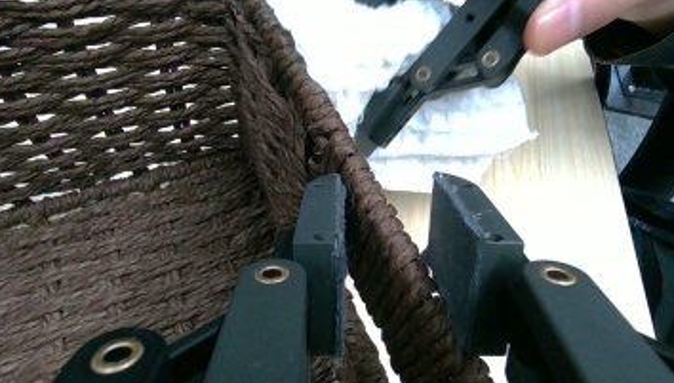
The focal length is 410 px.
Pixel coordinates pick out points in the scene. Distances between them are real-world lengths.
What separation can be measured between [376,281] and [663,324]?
0.284 m

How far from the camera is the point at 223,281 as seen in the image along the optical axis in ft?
0.672

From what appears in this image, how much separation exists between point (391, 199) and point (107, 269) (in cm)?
14.9

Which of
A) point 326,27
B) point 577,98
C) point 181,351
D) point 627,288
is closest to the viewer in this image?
point 181,351

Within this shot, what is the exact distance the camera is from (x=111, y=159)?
21.3 cm

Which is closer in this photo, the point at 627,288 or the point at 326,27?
the point at 326,27

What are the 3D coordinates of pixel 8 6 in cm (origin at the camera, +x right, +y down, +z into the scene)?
(-10.9, -6.1, 13.9)

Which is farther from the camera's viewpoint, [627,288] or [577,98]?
[577,98]

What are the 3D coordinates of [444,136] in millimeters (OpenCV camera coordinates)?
(46, -24, 175)

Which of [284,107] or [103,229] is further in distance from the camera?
[103,229]

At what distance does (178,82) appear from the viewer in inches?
7.72

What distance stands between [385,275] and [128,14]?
150mm

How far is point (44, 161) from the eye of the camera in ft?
0.650

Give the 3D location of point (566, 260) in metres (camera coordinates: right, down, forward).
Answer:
(0.129, 0.039, 0.228)

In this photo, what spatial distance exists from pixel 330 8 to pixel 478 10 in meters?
0.050

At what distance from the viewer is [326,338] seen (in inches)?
3.13

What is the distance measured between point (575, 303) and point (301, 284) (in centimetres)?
4.2

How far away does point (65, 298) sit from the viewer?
19.5 centimetres

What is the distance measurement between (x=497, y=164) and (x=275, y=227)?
0.468 ft

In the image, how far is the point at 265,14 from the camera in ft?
0.439

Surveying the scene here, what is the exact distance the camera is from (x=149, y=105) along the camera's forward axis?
0.199m

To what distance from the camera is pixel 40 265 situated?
0.201 metres

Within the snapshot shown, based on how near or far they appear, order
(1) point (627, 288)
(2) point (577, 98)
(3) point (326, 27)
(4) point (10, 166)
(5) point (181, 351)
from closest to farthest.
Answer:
(5) point (181, 351) → (3) point (326, 27) → (4) point (10, 166) → (1) point (627, 288) → (2) point (577, 98)
